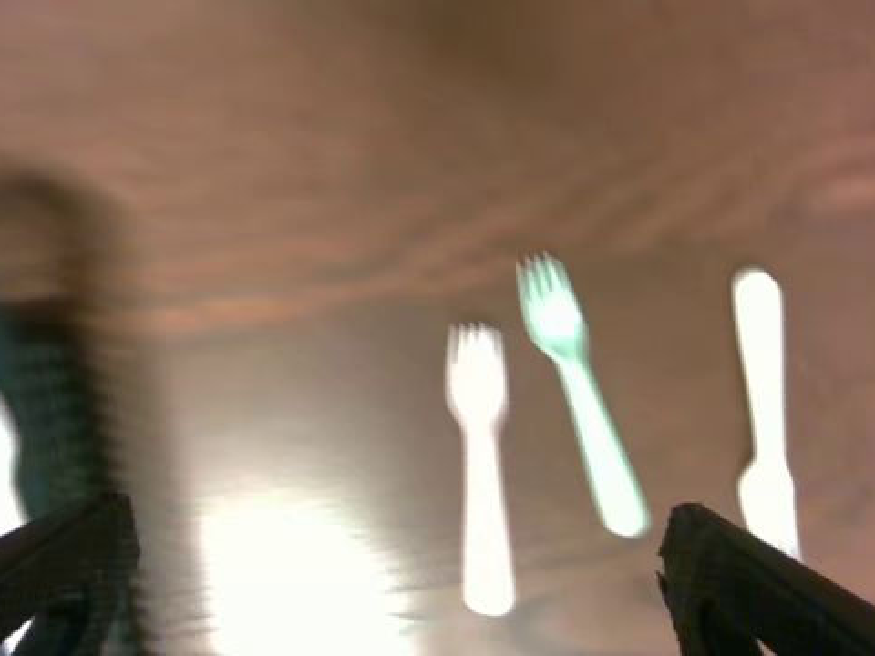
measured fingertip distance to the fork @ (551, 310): 10 in
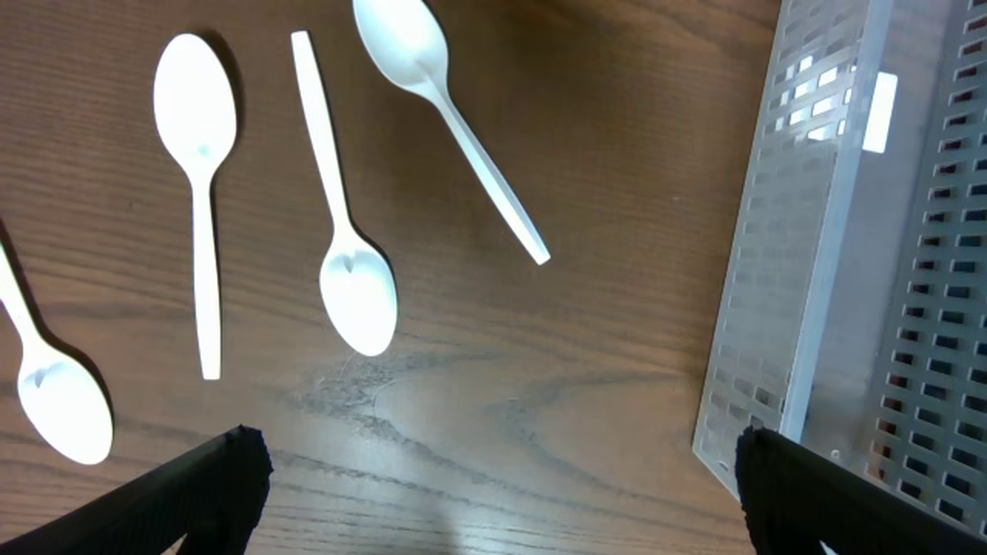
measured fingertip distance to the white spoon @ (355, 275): 7 in
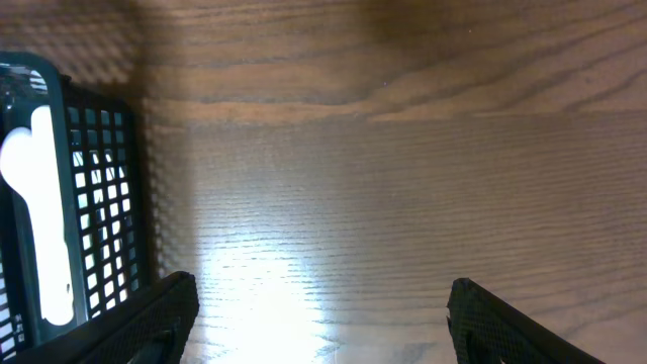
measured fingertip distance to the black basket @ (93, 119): 7 in
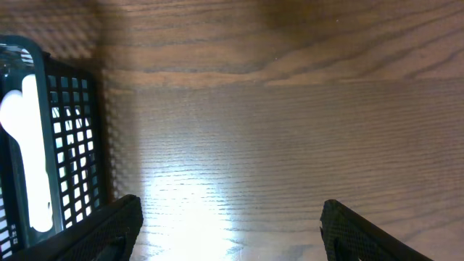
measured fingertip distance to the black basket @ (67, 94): 7 in
